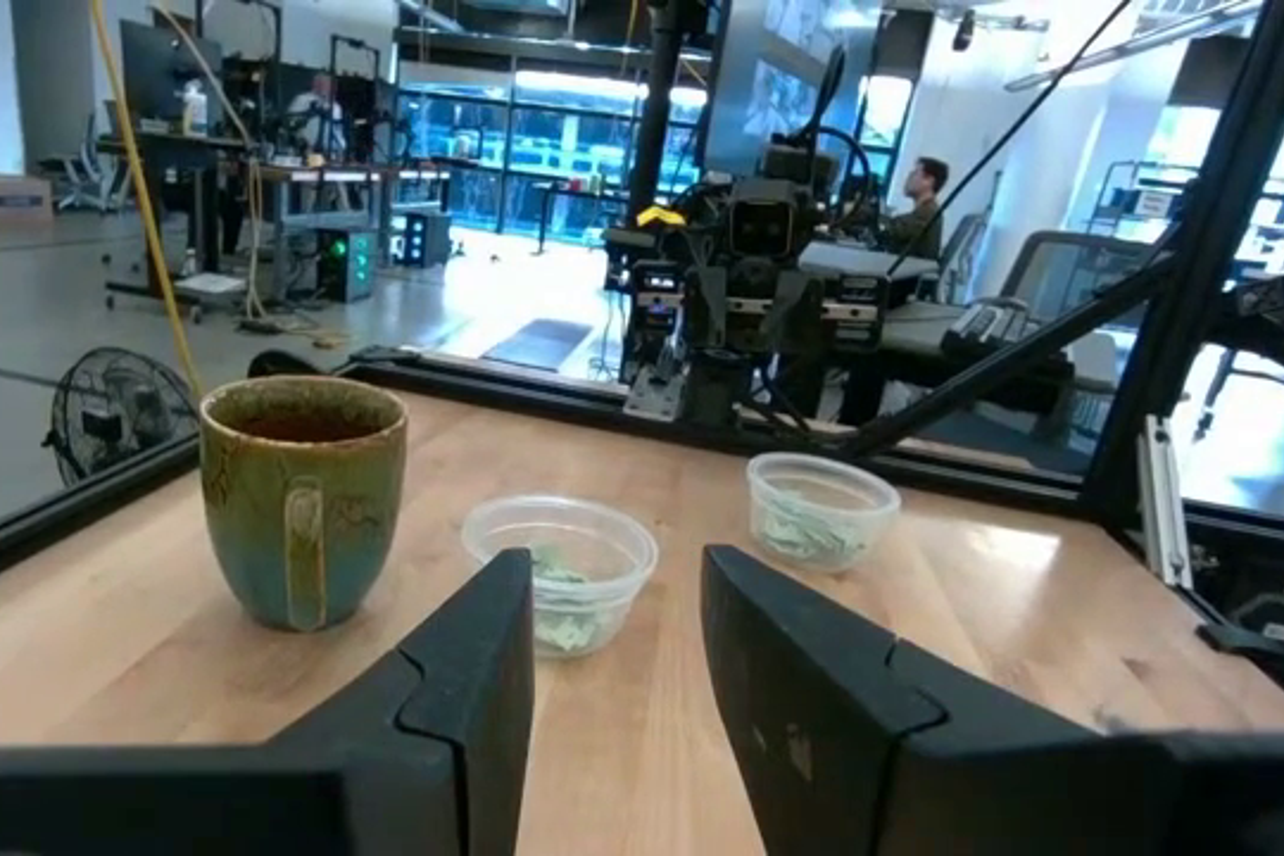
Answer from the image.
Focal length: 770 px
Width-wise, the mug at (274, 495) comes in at 3.5 inches.
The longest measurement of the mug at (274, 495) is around 5.4 inches.
